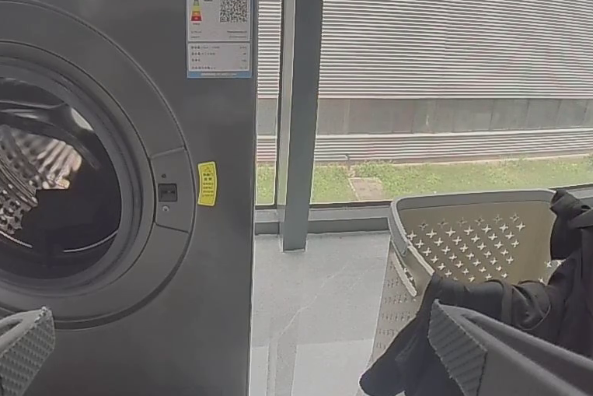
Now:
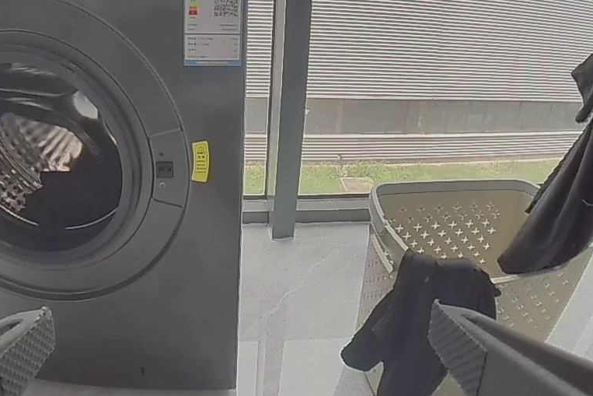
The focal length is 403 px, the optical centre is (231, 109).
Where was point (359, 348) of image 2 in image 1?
[380, 376]
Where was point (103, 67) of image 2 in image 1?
[99, 82]
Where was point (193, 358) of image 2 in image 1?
[202, 385]
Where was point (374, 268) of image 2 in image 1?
[394, 288]
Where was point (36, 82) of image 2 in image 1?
[30, 93]
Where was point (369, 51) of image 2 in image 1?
[382, 54]
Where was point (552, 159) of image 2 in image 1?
[561, 157]
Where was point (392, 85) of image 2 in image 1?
[407, 89]
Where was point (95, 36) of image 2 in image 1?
[88, 46]
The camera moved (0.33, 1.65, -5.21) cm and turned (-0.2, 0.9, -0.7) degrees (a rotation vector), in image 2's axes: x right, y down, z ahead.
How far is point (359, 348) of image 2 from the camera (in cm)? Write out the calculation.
Match in image 1: (380, 376)
Lens distortion: too large to triangulate
Depth by eye ~ 54.2 cm
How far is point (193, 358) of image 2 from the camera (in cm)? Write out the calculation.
Match in image 1: (202, 385)
Lens distortion: too large to triangulate
Depth by eye ~ 61.1 cm
